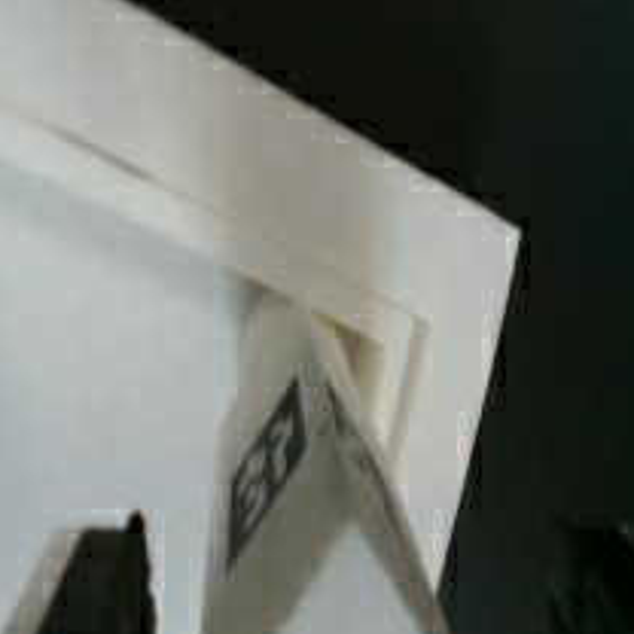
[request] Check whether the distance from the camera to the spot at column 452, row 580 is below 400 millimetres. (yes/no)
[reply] Yes.
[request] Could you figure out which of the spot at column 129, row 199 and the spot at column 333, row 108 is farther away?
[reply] The spot at column 333, row 108.
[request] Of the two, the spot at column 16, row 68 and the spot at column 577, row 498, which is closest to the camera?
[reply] The spot at column 16, row 68.
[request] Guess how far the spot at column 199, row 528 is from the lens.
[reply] 162 millimetres.
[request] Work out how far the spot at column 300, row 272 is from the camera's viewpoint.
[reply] 125 millimetres.
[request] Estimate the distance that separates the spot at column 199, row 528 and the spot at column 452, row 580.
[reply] 93 millimetres.
